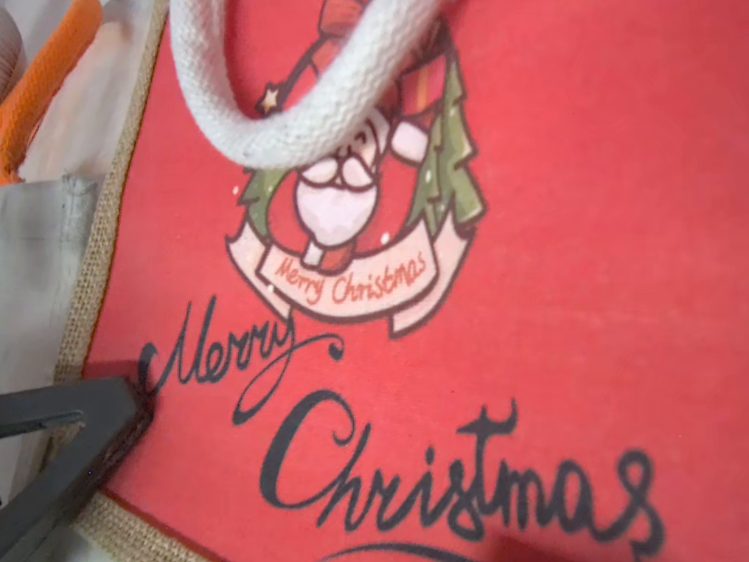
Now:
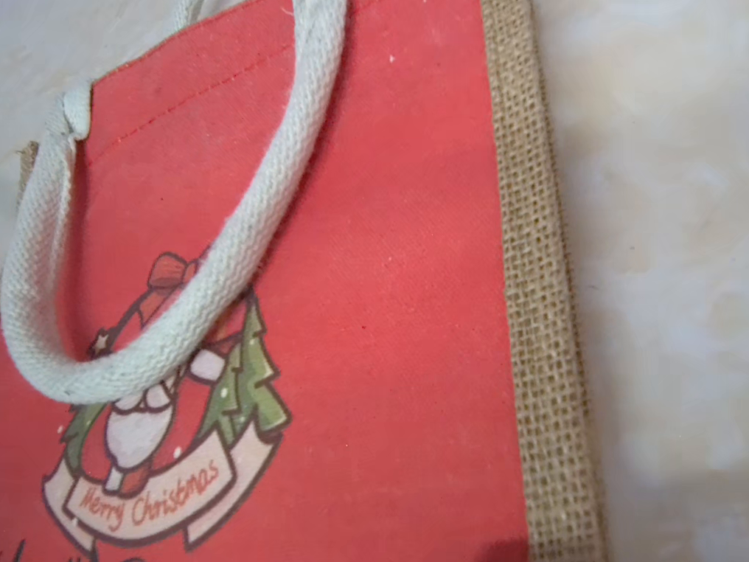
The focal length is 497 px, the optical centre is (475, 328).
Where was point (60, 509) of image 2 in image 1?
[252, 273]
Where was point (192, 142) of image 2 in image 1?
out of view
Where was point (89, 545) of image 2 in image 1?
[286, 313]
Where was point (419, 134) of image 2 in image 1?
out of view
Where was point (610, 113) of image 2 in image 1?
out of view
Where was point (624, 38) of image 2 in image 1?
out of view
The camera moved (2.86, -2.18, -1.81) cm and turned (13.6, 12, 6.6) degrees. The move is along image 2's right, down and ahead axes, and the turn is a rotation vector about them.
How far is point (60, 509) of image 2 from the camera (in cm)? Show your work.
Match in image 1: (252, 273)
Lens distortion: small, but non-square pixels can throw off triangulation
Depth ≈ 15.7 cm
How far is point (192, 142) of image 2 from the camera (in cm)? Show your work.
Match in image 1: out of view, so can't triangulate
Depth ≈ 18.3 cm
